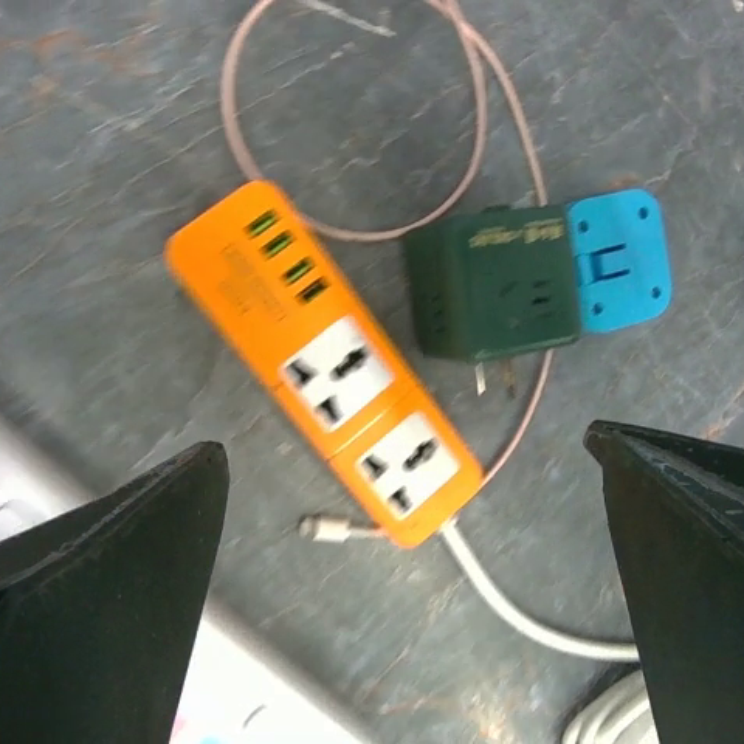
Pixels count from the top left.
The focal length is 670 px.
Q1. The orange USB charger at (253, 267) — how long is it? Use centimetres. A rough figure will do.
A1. 16

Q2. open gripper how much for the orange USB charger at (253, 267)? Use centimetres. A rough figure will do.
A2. 5

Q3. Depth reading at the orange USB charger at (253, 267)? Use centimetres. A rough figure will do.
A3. 25

